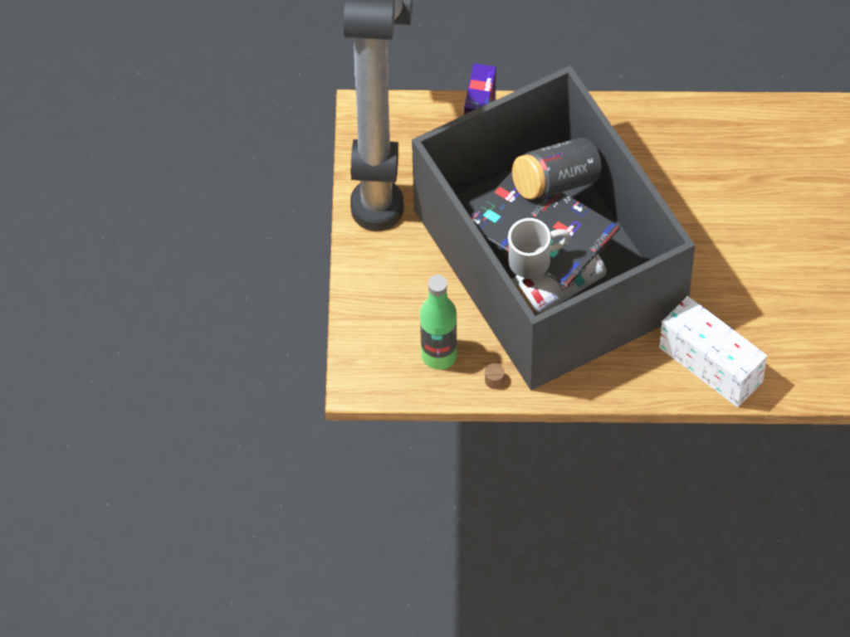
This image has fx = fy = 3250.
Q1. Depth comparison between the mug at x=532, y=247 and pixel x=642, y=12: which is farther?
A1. It would be pixel x=642, y=12.

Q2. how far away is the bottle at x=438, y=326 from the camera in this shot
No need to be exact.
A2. It's 5.2m away.

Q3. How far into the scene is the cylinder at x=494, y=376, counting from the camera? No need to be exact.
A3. It's roughly 5.3m from the lens.

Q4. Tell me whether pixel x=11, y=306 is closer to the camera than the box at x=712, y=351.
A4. Nope.

